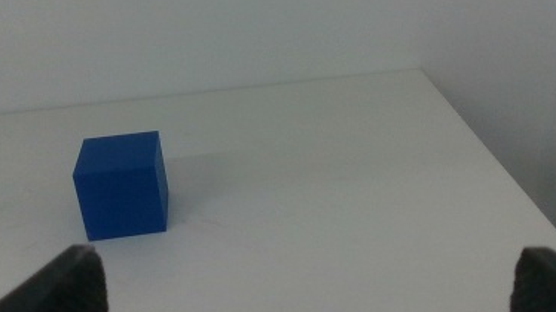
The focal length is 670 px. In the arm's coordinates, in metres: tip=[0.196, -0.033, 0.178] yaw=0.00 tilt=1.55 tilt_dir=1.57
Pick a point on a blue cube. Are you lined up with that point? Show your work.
Blue cube: at (118, 171)
Spot straight below the gripper: below the picture
Error right in the picture ≈ -0.115 m
Error up in the picture ≈ 0.285 m
Picture right, in the arm's axes = (cos(yaw), sin(yaw)) = (cos(0.00), sin(0.00)) = (1.000, 0.000)
Picture up, in the arm's axes = (-sin(yaw), cos(yaw)) = (0.000, 1.000)
Move = error right * picture right + error up * picture up = -0.115 * (1.000, 0.000) + 0.285 * (0.000, 1.000) = (-0.115, 0.285) m
Target = tip + move = (0.196, -0.033) + (-0.115, 0.285) = (0.081, 0.252) m
Length of the move = sqrt((-0.115)^2 + 0.285^2) = 0.307 m
Lined up (within 0.02 m)? 0.307 >= 0.02, so no
